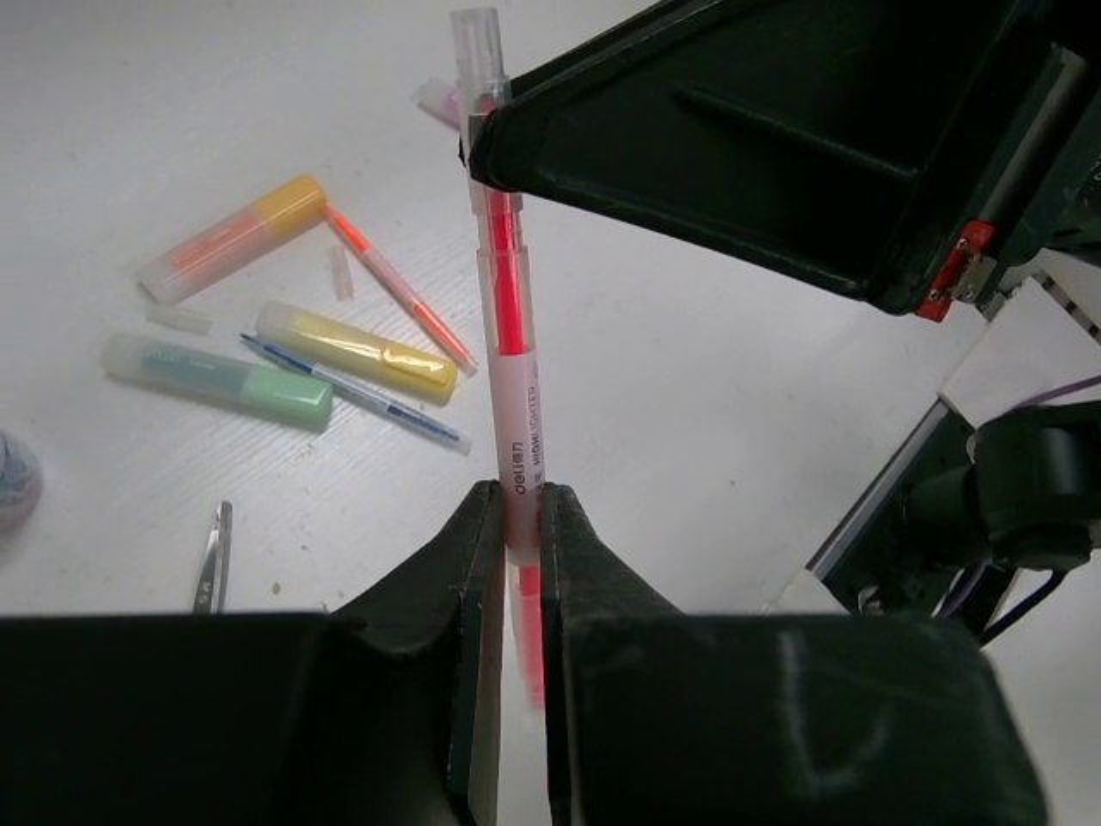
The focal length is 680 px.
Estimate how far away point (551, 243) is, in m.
0.472
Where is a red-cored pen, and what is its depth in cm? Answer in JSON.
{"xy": [513, 345], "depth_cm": 12.8}
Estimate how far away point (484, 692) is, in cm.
8.4
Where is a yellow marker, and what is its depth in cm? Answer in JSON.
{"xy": [353, 350], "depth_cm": 39.3}
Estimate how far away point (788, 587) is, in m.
0.436
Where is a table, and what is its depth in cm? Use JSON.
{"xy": [723, 431], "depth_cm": 46.3}
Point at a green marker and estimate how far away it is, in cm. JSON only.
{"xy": [215, 379], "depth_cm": 36.3}
